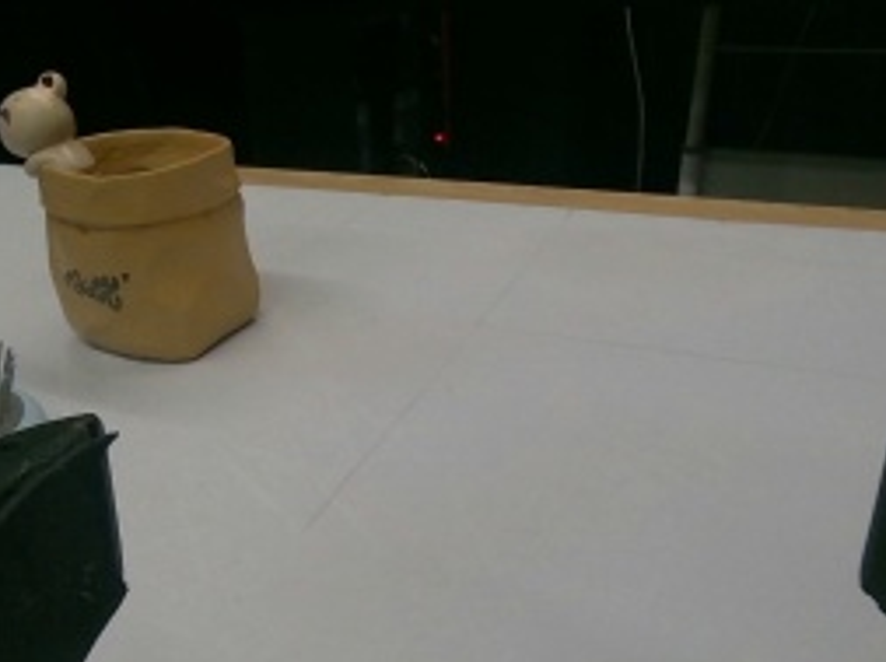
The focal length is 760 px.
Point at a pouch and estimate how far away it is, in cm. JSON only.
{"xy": [152, 239], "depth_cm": 28.2}
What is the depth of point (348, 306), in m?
0.347
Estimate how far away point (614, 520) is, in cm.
21.9
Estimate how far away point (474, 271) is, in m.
0.372
